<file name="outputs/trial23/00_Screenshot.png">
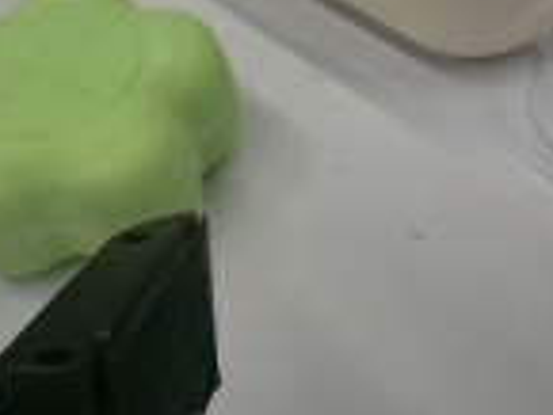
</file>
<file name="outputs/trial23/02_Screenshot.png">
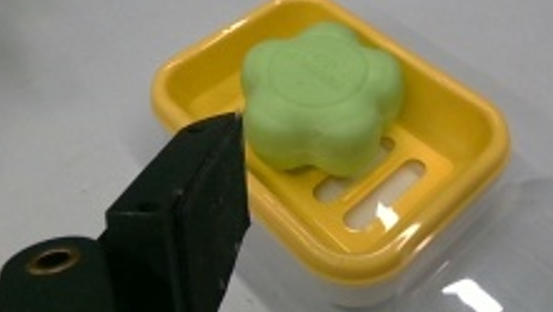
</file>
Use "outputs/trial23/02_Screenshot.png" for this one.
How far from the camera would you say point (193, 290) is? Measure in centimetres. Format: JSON {"result_cm": 7.6}
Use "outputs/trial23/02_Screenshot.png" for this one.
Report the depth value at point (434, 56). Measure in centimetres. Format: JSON {"result_cm": 26.6}
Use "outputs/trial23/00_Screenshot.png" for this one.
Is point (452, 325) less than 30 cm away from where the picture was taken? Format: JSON {"result": true}
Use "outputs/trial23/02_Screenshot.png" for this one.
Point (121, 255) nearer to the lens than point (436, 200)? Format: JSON {"result": true}
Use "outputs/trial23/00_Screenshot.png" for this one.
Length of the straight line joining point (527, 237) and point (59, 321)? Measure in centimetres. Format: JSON {"result_cm": 11.5}
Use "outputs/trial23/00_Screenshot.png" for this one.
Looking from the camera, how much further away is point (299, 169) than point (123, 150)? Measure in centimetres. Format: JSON {"result_cm": 3.4}
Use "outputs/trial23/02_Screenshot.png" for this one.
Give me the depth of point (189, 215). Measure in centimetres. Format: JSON {"result_cm": 7.5}
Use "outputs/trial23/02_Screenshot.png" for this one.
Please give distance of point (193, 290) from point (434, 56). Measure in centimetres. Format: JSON {"result_cm": 22.2}
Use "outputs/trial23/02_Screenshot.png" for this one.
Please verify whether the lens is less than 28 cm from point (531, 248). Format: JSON {"result": true}
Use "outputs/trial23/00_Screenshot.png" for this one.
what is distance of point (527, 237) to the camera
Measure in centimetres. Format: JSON {"result_cm": 16.7}
